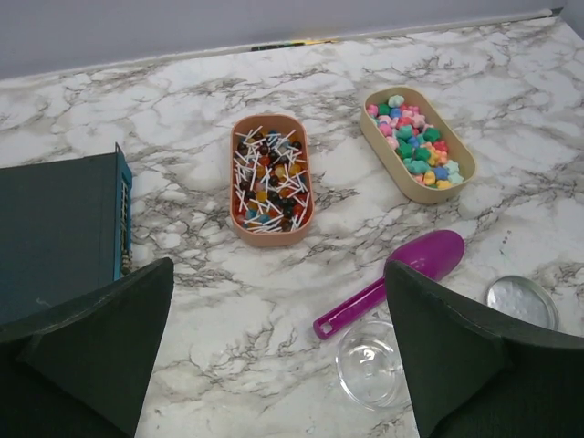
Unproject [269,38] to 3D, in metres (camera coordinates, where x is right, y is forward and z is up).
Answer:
(-0.047, 0.653, 0.339)

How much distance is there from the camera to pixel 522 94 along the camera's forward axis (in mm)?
614

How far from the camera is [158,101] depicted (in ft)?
1.85

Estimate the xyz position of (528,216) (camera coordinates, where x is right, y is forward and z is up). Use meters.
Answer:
(0.326, 0.494, 0.009)

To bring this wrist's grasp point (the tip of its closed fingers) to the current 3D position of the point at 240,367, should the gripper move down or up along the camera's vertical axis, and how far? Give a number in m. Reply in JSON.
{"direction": "down", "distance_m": 0.136}

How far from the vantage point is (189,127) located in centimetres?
54.3

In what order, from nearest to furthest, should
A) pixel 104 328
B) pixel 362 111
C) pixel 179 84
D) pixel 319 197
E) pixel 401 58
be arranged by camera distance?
1. pixel 104 328
2. pixel 319 197
3. pixel 362 111
4. pixel 179 84
5. pixel 401 58

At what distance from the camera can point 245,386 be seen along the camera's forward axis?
376mm

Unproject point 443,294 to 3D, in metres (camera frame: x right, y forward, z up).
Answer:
(0.043, 0.104, -0.021)

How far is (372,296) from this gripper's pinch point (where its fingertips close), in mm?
282

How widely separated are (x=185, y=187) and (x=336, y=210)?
0.21 meters

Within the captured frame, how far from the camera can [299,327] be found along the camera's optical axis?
1.339 ft

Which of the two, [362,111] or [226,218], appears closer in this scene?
[226,218]

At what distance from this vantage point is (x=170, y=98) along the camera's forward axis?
0.57 meters

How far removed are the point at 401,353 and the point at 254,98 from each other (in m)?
0.53

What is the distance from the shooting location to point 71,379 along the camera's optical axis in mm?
81

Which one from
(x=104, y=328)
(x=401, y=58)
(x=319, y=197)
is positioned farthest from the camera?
(x=401, y=58)

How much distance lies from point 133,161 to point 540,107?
66.4 cm

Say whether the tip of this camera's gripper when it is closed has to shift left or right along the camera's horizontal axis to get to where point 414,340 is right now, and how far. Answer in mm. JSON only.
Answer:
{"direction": "right", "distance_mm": 45}

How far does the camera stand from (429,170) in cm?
49.8

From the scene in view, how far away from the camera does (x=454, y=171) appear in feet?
1.65

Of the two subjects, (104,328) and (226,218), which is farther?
(226,218)

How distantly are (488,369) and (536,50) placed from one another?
2.695 ft

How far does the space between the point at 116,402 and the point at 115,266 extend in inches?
12.60

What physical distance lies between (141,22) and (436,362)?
26.22 inches

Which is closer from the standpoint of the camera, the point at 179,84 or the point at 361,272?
the point at 361,272

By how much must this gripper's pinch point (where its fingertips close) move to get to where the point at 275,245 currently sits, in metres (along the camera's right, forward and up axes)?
(-0.018, 0.304, -0.010)
